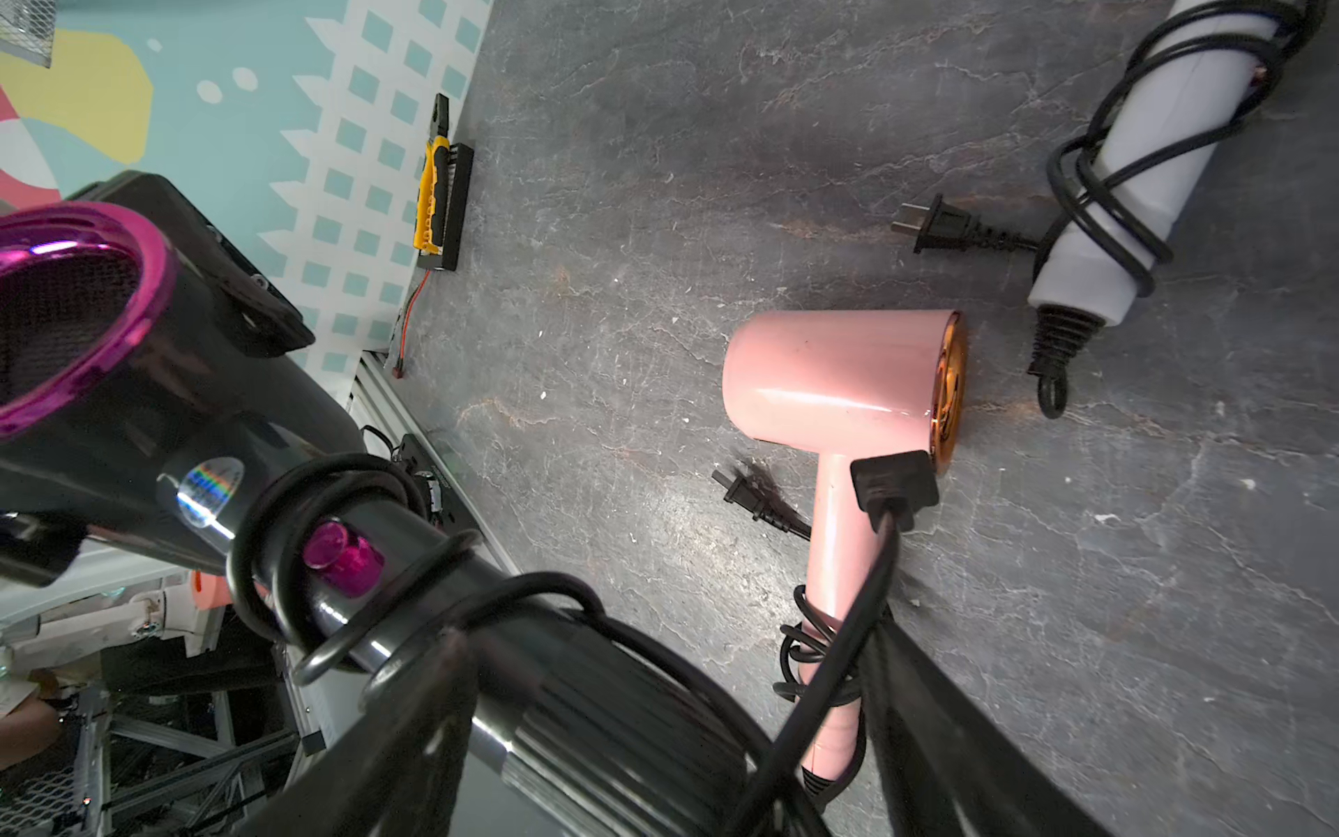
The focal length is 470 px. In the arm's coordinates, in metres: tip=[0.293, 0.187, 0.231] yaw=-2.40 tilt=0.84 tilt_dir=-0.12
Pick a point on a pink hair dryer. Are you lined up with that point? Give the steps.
Pink hair dryer: at (844, 385)
Going straight down, the gripper lands at: (868, 554)
Error right in the picture ≈ 0.001 m
Error up in the picture ≈ 0.076 m
Picture right, in the arm's axes = (cos(yaw), sin(yaw)) = (cos(-2.40), sin(-2.40)) = (-0.737, -0.675)
Picture up, in the arm's axes = (-sin(yaw), cos(yaw)) = (0.675, -0.737)
Move = error right · picture right + error up · picture up = 0.001 · (-0.737, -0.675) + 0.076 · (0.675, -0.737) = (0.051, -0.057) m
New position = tip + move = (0.293, 0.187) + (0.051, -0.057) = (0.344, 0.130) m
Length of the move = √(0.051² + (-0.057)²) = 0.076 m
Lined up (within 0.02 m)? 0.076 ≥ 0.02, so no
